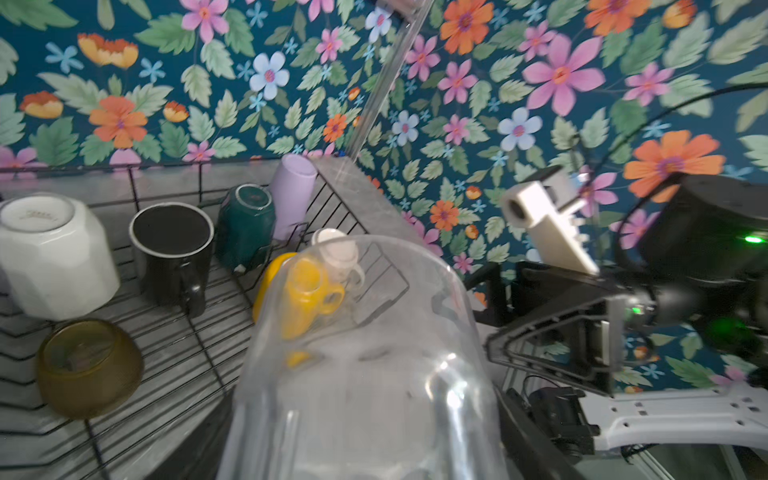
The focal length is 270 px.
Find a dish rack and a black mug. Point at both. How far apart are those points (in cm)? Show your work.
Dish rack: at (193, 351), depth ≈ 35.1 cm
Black mug: at (172, 229), depth ≈ 30.8 cm
Gap across the image ≈ 14.8 cm
Depth gap = 35.1 - 30.8 = 4.3 cm
Distance = √(gap across the image² + depth gap²) = √(14.8² + 4.3²) = 15.4 cm
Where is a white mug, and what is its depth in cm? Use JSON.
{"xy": [57, 262], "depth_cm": 24.0}
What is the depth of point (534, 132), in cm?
60.7
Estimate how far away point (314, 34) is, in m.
0.559
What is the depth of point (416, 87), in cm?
74.3
